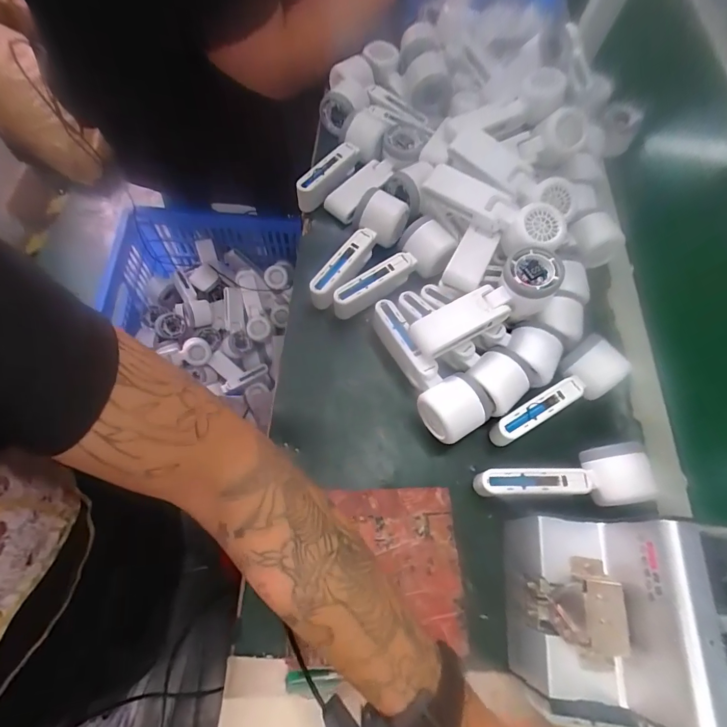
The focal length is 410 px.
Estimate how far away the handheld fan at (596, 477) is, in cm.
39.6
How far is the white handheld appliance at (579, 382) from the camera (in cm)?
43.2
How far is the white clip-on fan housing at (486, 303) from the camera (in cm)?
43.6
